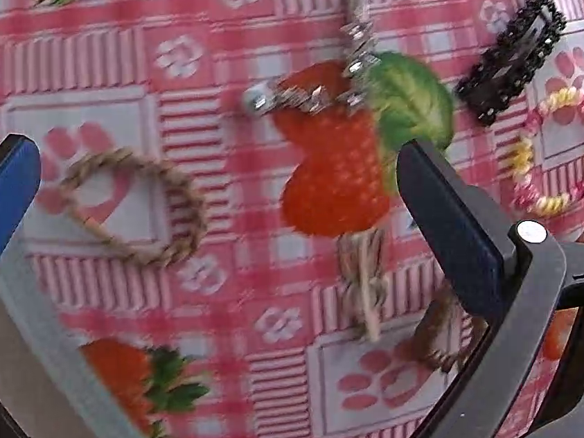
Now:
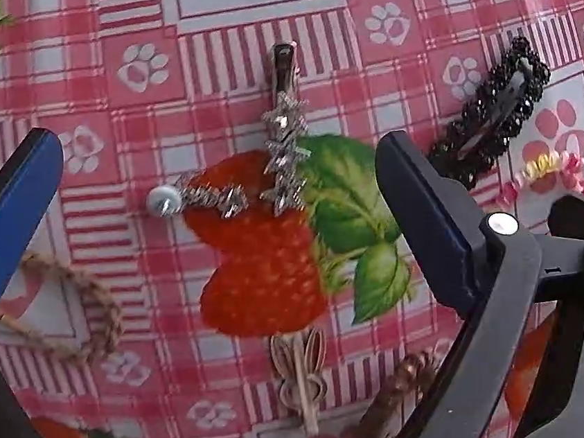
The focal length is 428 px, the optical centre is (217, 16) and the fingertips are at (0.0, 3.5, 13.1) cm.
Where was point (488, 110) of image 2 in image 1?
[516, 44]
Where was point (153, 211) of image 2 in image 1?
[247, 109]
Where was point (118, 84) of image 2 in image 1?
[217, 1]
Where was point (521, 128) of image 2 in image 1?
[543, 62]
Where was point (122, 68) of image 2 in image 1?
out of view
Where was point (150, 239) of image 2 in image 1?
[239, 138]
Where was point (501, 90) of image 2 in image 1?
[526, 28]
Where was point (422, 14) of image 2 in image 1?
out of view
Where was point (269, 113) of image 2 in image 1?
[345, 27]
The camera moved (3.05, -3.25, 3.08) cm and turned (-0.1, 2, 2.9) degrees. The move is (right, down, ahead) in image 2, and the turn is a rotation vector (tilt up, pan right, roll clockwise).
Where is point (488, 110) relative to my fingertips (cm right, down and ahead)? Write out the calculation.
Same point in image 1: (516, 44)
Lens distortion: too large to triangulate
Estimated depth ≈ 14.5 cm
Right of the camera ≈ 11.0 cm
Down from the camera ≈ 3.8 cm
Offset = (right, down, depth) − fingertips = (11.0, 3.8, 14.5) − (0.0, 3.5, 13.1) = (11.0, 0.3, 1.4) cm
Between the fingers? no
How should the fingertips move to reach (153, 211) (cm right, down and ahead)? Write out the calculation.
Same point in image 1: (247, 109)
Lens distortion: too large to triangulate
Estimated depth ≈ 14.1 cm
Right of the camera ≈ -2.3 cm
Down from the camera ≈ 7.0 cm
Offset = (right, down, depth) − fingertips = (-2.3, 7.0, 14.1) − (0.0, 3.5, 13.1) = (-2.3, 3.5, 1.0) cm
Between the fingers? no
